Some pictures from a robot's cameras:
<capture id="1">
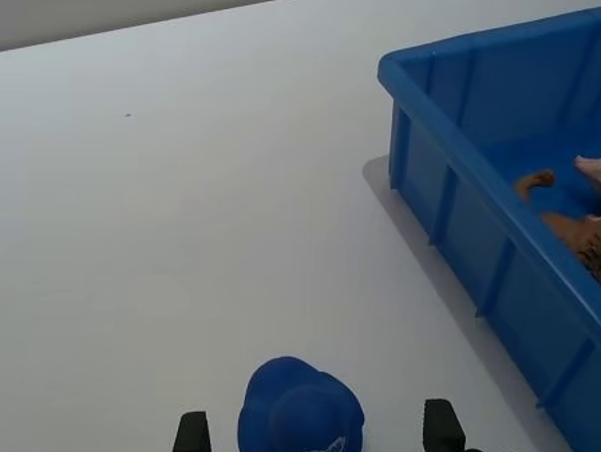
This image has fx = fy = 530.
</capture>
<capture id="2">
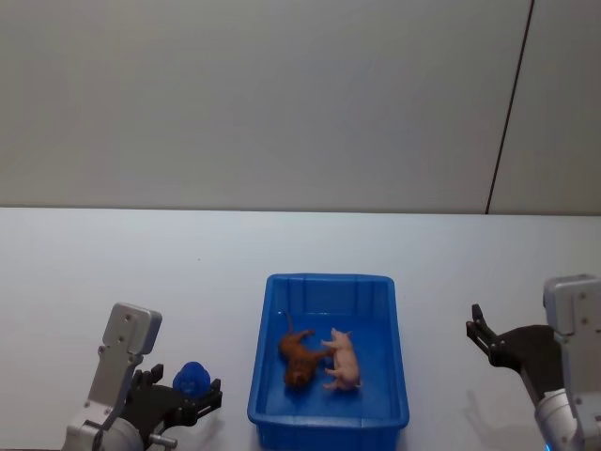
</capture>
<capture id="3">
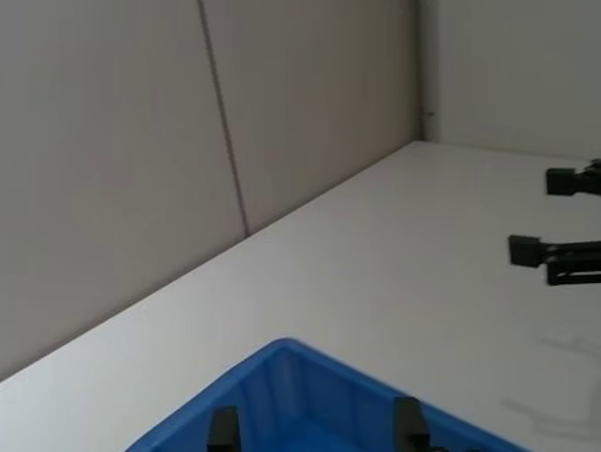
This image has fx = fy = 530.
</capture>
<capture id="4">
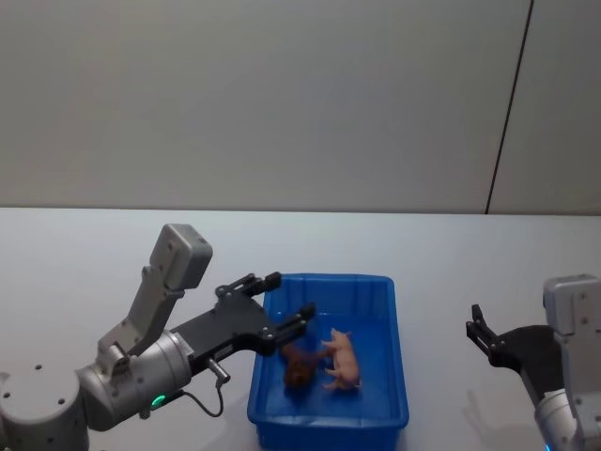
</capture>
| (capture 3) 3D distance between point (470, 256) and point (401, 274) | 84 millimeters |
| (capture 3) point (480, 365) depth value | 441 millimeters |
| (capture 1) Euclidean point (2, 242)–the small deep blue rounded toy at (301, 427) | 209 millimeters |
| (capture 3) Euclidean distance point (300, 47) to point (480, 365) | 477 millimeters |
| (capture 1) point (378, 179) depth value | 308 millimeters |
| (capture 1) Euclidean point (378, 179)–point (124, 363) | 171 millimeters |
